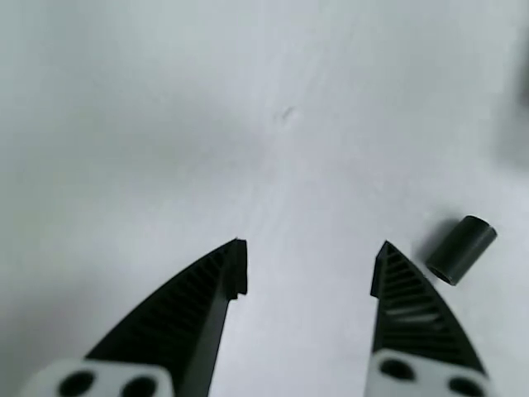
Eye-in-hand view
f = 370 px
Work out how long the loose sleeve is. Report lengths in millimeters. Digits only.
35
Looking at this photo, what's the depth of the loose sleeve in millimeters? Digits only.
181
